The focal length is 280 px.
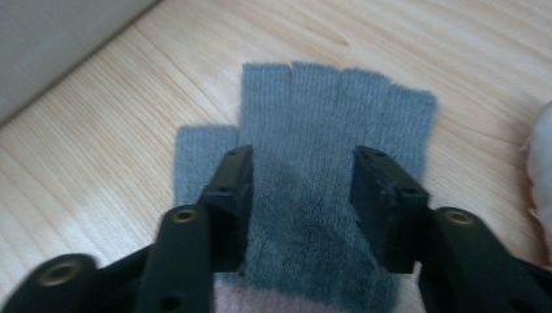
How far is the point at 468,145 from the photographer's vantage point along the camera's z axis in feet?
0.425

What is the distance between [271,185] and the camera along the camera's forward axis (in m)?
0.101

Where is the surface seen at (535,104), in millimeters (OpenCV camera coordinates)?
(125, -24, 135)

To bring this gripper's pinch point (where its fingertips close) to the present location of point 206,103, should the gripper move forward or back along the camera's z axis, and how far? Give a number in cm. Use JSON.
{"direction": "forward", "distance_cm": 3.4}

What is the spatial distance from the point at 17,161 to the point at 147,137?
6.7 cm

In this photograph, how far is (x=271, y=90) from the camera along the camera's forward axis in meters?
0.125

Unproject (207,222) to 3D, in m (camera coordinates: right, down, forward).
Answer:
(-0.016, 0.015, 0.065)

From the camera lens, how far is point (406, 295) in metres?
0.093

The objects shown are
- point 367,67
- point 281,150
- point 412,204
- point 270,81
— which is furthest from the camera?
point 367,67

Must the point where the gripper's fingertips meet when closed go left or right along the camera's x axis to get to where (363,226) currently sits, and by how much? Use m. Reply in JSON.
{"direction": "right", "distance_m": 0.018}

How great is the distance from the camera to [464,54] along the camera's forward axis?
148 mm

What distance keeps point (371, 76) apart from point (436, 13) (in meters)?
0.078

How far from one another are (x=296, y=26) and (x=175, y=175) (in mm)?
107

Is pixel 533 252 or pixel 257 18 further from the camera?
pixel 257 18

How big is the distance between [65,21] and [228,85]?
0.085m

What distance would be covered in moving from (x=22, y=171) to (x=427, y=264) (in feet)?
0.583

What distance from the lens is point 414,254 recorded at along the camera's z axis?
7.2 centimetres

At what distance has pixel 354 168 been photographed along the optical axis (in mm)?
95

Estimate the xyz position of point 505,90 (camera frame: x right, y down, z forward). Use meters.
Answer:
(0.114, -0.032, 0.139)

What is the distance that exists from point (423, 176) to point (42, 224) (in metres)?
0.170

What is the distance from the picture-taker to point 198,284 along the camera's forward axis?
0.047 meters

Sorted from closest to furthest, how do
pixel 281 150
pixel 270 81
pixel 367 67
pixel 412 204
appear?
pixel 412 204, pixel 281 150, pixel 270 81, pixel 367 67

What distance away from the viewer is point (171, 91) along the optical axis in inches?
5.93

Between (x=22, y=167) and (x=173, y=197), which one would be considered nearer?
(x=173, y=197)

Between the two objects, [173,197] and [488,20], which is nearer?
[173,197]

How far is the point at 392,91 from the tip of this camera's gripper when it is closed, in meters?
0.051

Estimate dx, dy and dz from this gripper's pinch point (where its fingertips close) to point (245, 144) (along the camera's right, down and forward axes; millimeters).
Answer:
(-21, -11, 0)
